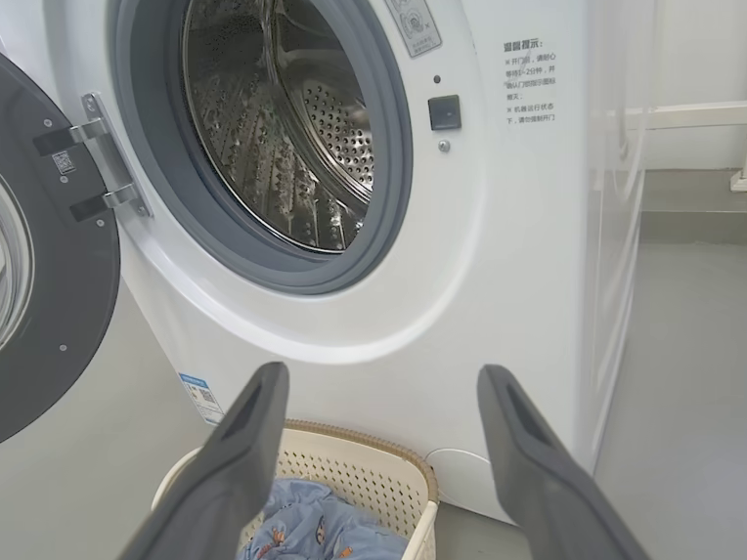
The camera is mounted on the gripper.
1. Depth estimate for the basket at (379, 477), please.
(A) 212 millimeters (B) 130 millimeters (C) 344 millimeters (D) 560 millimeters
D
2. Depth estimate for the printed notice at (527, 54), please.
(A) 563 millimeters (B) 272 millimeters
B
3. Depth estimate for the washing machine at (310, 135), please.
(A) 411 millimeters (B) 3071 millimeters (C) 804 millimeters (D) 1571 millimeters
C
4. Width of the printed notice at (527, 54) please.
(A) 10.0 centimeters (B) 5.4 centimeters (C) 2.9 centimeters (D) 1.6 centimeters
C
